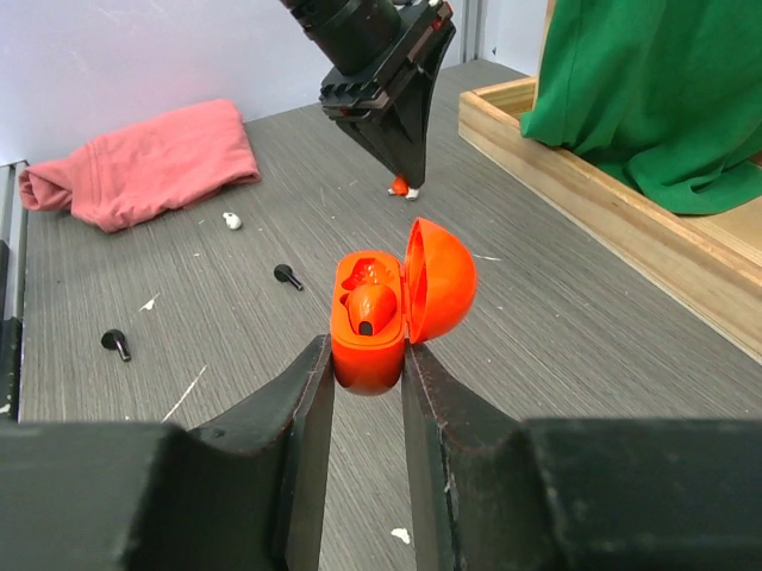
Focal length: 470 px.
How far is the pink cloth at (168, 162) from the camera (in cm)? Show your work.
Physical span ≈ 24.3 cm
Edges: (31, 210), (246, 136)
Span in the image = √((246 − 31)² + (210 − 136)²) = 227 px
Depth = focal length × physical span / span in the image = 470 × 24.3 / 227 = 50.3 cm
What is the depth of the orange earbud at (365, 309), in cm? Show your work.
Physical span ≈ 1.4 cm
Edges: (349, 314), (397, 302)
Span in the image = √((397 − 349)² + (314 − 302)²) = 49 px
Depth = focal length × physical span / span in the image = 470 × 1.4 / 49 = 13.4 cm
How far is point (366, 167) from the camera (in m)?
0.540
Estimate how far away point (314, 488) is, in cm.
10.2
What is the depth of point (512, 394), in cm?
30.5
